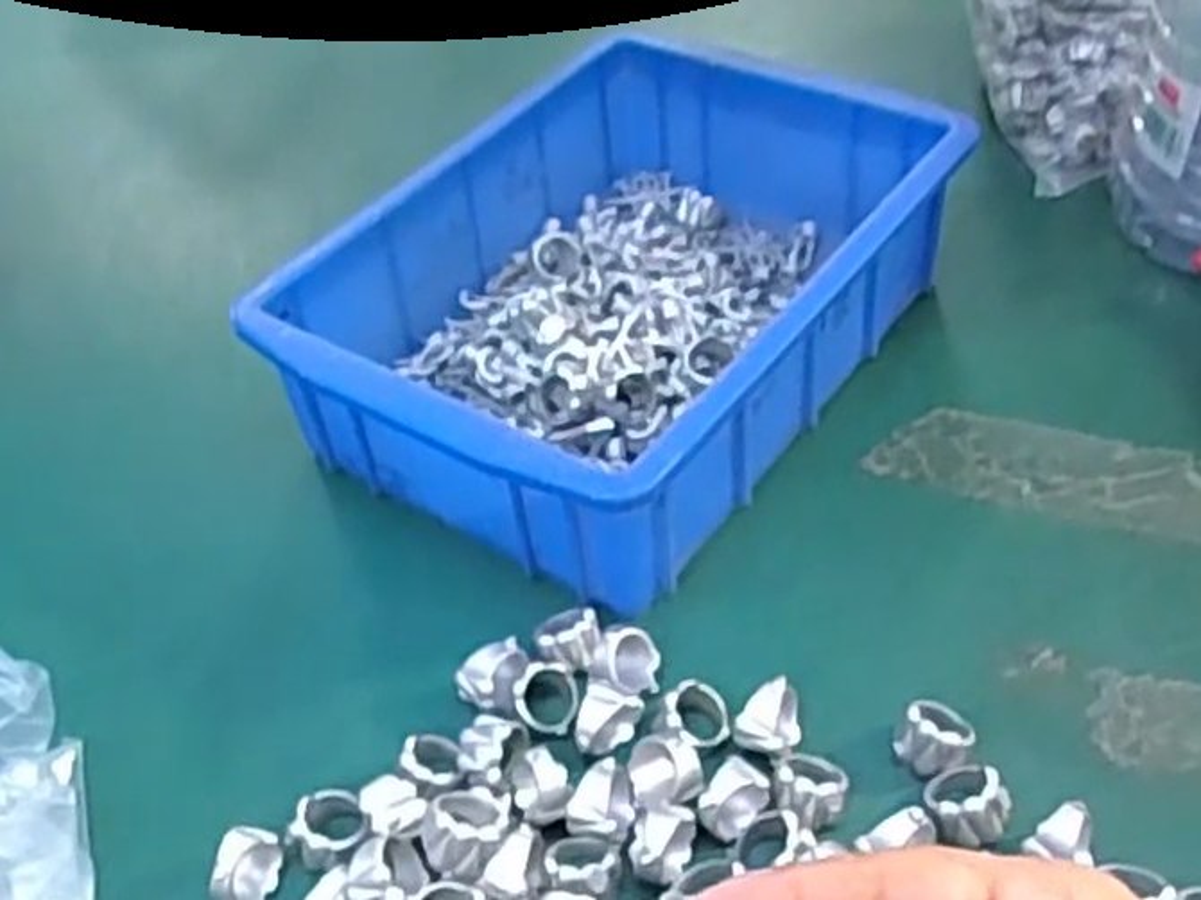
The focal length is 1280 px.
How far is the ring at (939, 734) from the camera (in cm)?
37.2
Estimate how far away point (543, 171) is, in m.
0.454
